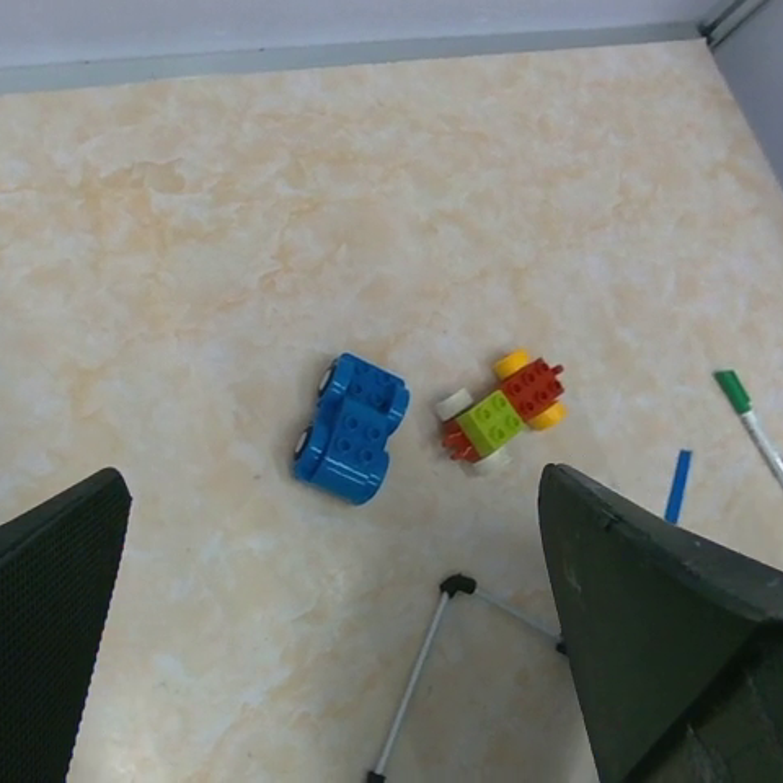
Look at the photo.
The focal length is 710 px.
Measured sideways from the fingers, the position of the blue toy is 2.0 centimetres to the right.
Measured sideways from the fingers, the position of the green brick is 10.7 centimetres to the right.
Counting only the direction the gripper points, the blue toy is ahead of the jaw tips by 22.6 centimetres.
